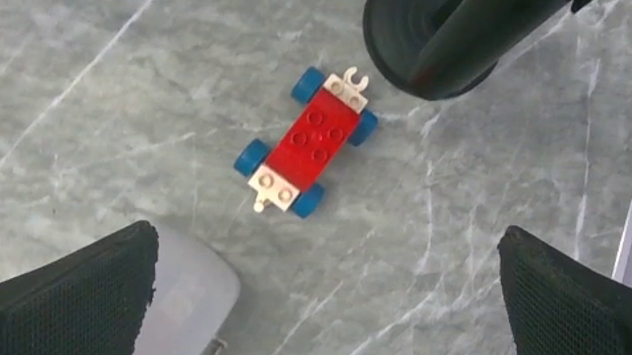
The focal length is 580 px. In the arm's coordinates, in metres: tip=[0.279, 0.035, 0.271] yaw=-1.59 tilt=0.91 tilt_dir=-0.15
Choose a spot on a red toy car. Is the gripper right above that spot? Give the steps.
Red toy car: at (280, 170)
Going straight down, the gripper lands at: (282, 194)
Error right in the image ≈ -0.002 m
Error up in the image ≈ 0.016 m
Image right, in the arm's axes = (cos(yaw), sin(yaw)) = (cos(-1.59), sin(-1.59)) = (-0.019, -1.000)
Image up, in the arm's axes = (-sin(yaw), cos(yaw)) = (1.000, -0.019)
Move = error right × image right + error up × image up = -0.002 × (-0.019, -1.000) + 0.016 × (1.000, -0.019) = (0.016, 0.002) m
New position = tip + move = (0.279, 0.035) + (0.016, 0.002) = (0.295, 0.037) m
Distance to move = √(0.016² + 0.002²) = 0.016 m
Lined up (within 0.02 m)? 0.016 < 0.02, so yes
